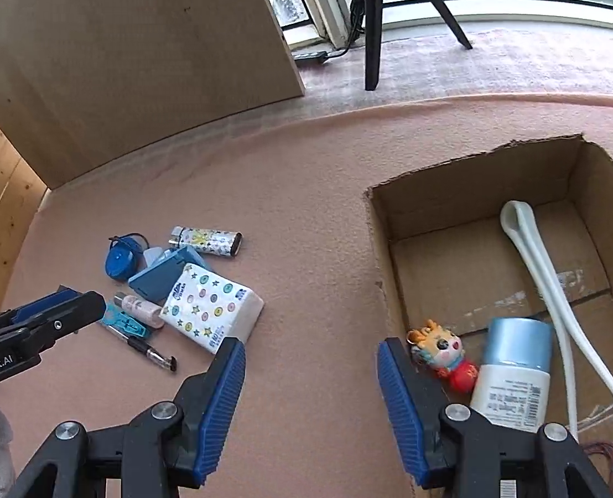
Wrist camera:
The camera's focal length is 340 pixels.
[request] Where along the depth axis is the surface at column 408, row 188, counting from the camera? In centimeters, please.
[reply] 20.1 centimeters
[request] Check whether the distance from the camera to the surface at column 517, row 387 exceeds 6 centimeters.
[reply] yes
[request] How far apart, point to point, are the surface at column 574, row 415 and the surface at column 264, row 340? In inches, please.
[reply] 8.7 inches
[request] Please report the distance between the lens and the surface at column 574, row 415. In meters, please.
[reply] 0.138 meters
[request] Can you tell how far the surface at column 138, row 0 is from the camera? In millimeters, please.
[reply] 274 millimeters
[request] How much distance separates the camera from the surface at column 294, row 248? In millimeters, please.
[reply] 275 millimeters
